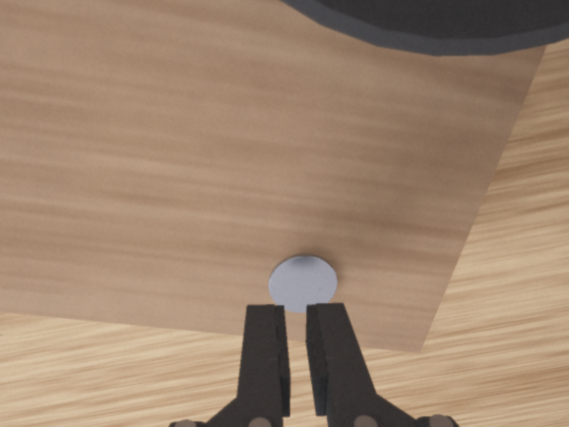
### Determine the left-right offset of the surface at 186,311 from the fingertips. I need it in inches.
Estimate: 1.4 inches to the left.

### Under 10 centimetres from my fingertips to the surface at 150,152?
yes

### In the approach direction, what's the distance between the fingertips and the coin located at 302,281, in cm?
2.0 centimetres from the fingertips.

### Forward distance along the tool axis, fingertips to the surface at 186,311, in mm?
20 millimetres.

